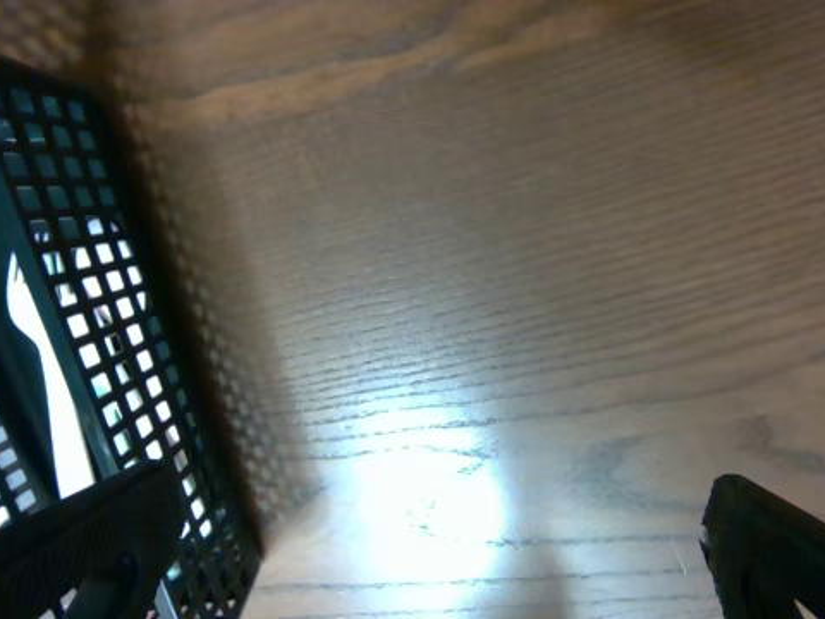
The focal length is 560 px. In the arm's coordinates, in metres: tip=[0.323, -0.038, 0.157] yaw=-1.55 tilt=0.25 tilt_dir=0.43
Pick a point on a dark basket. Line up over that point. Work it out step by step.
Dark basket: pixel (14, 189)
Going straight down, the gripper lands at: (476, 308)
Gap right in the picture ≈ -0.155 m
Gap up in the picture ≈ 0.053 m
Picture right, in the arm's axes = (cos(yaw), sin(yaw)) = (cos(-1.55), sin(-1.55)) = (0.021, -1.000)
Picture up, in the arm's axes = (-sin(yaw), cos(yaw)) = (1.000, 0.021)
Move = gap right × picture right + gap up × picture up = -0.155 × (0.021, -1.000) + 0.053 × (1.000, 0.021) = (0.050, 0.156) m
New position = tip + move = (0.323, -0.038) + (0.050, 0.156) = (0.373, 0.118) m
Distance to move = √(0.050² + 0.156²) = 0.164 m
Lined up to begin with (within 0.02 m)? 0.164 ≥ 0.02, so no
